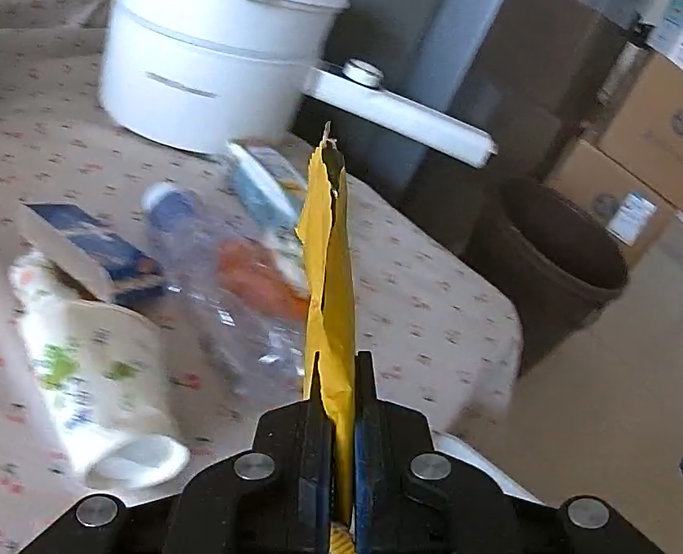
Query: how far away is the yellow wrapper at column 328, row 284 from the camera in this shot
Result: Approximately 10.4 cm.
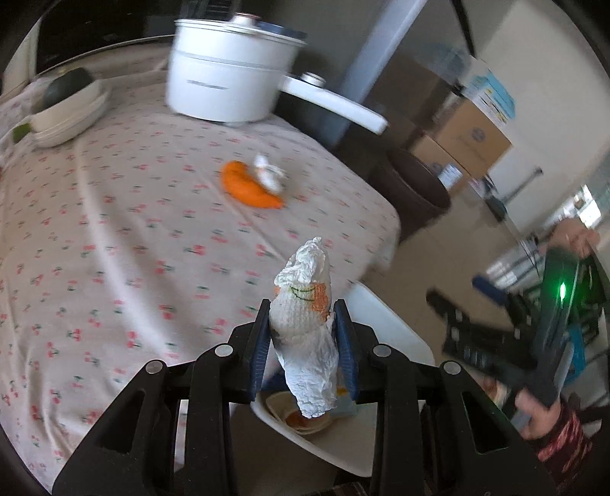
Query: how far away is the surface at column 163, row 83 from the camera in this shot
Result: Approximately 35.3 cm.
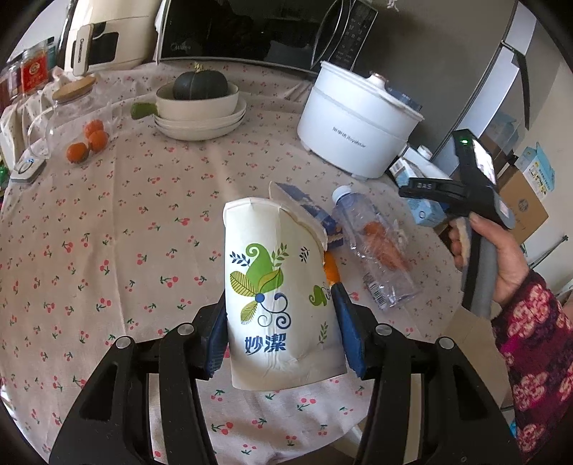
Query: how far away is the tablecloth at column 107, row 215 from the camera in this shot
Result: Approximately 20.2 cm.
